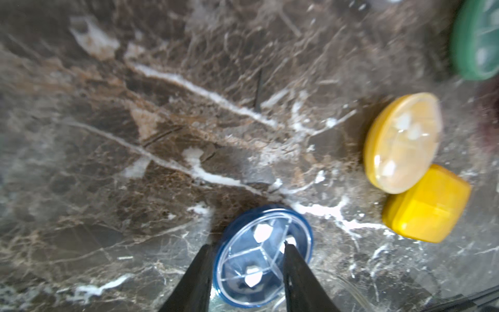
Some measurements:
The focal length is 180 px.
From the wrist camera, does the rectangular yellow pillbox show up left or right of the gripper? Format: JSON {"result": "right"}
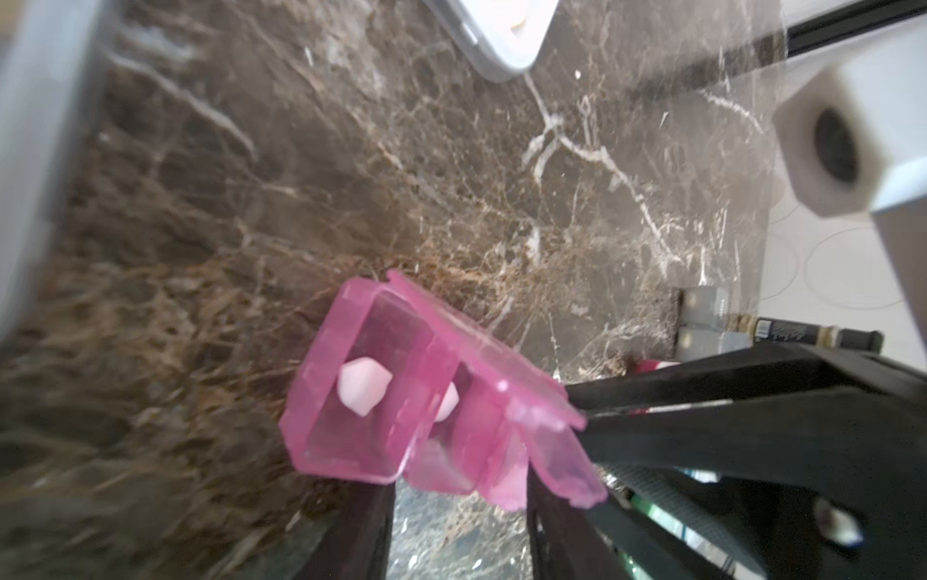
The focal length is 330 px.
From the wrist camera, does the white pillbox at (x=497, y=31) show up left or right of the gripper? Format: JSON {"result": "right"}
